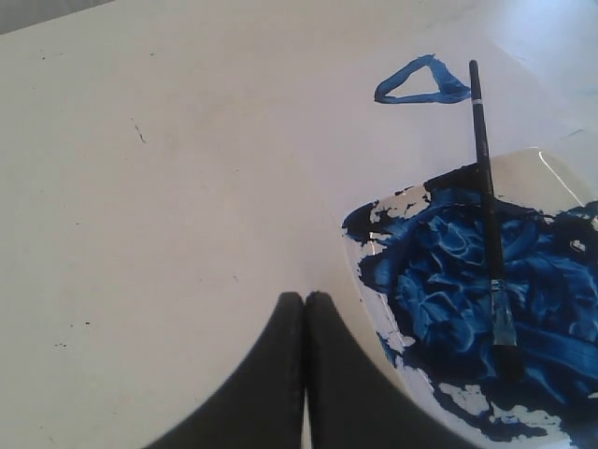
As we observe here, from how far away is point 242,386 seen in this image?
0.246ft

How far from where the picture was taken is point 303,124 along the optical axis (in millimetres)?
496

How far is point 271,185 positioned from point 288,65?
0.185 meters

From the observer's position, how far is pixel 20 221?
16.78 inches

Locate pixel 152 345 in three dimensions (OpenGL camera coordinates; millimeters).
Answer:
(-112, -110, -359)

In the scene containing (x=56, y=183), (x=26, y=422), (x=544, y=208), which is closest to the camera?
(x=26, y=422)

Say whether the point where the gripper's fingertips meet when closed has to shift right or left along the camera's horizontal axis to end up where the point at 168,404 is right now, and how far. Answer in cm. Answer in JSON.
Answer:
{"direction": "left", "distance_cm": 9.5}

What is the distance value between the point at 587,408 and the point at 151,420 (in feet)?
0.999

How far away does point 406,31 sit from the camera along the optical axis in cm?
59.4

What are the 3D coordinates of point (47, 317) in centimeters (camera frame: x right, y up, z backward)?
(-20.1, -9.1, -37.3)

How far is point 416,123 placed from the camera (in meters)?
0.494

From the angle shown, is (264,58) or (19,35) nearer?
(264,58)

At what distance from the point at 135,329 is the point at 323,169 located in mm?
224

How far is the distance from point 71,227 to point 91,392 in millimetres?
152

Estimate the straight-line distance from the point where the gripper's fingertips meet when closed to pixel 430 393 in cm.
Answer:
25.0

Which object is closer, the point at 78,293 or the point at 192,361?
the point at 192,361

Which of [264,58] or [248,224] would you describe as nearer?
[248,224]

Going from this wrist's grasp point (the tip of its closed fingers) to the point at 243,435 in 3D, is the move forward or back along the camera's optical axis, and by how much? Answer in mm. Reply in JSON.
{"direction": "back", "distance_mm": 59}

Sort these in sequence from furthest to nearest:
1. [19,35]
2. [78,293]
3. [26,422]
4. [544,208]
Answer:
[19,35] → [544,208] → [78,293] → [26,422]

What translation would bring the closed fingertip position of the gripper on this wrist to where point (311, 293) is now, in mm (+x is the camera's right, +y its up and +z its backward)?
(10, -42, -258)

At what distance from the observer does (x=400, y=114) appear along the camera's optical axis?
1.647ft

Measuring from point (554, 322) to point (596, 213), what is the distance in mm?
116

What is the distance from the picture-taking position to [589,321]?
0.358 metres

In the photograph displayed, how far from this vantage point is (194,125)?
1.628 feet

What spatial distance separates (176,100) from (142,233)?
17.5cm

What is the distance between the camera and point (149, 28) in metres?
0.606

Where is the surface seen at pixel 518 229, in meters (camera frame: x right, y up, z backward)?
(0.193, -0.023, -0.406)
